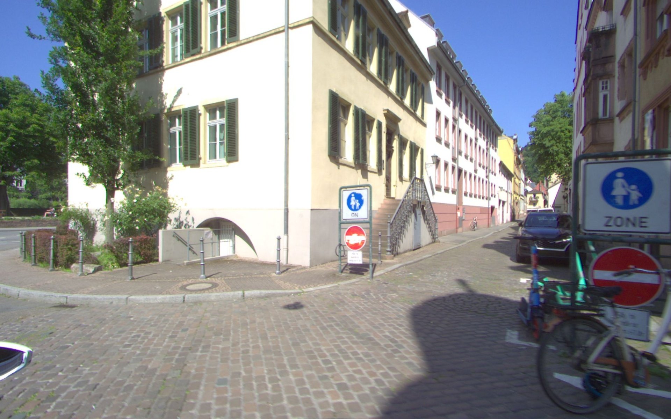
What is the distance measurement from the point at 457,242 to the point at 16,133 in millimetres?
42097

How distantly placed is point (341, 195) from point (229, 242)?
4.18 meters

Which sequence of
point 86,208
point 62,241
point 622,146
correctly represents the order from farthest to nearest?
point 86,208 → point 622,146 → point 62,241

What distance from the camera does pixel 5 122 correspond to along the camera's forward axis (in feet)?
108

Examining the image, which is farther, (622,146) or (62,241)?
(622,146)

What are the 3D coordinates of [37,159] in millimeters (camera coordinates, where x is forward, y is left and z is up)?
(35276, 30639, 5587)

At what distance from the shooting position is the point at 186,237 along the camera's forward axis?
1075 centimetres

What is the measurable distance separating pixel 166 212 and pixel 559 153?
1954 inches

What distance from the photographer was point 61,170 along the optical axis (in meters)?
38.0

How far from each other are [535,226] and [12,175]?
4860 cm

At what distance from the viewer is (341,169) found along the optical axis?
1066cm

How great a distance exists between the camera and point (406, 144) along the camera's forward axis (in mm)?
17031

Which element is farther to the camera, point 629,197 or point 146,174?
point 146,174

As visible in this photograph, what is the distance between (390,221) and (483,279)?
11.6 feet

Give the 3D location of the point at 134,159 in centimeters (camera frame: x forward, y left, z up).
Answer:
(1115, 654, 176)

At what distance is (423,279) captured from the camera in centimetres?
826

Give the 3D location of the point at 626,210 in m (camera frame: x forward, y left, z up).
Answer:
(3.54, -2.99, 0.05)

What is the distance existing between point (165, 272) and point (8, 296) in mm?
2832

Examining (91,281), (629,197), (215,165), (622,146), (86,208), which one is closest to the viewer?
(629,197)

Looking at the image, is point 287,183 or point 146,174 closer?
point 287,183

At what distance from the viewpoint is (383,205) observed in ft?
45.0

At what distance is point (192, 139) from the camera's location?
1141cm

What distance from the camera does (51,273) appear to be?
27.4 feet
